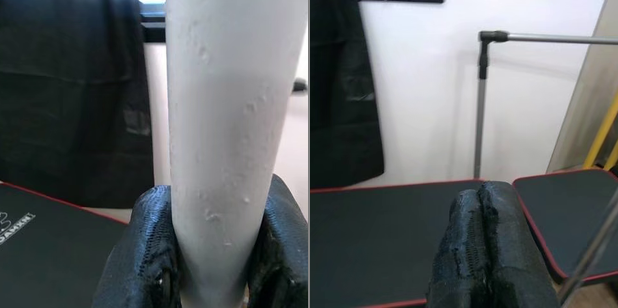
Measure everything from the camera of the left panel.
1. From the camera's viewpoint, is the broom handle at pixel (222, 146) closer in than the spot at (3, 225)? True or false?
true
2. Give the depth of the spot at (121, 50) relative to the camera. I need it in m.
Approximately 0.596 m.
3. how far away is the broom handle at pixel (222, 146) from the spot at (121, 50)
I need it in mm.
roughly 590 mm
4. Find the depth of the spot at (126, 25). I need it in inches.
About 22.3 in.
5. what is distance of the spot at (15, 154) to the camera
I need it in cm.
Close to 87.5 cm.
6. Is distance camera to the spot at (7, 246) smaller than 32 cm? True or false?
false
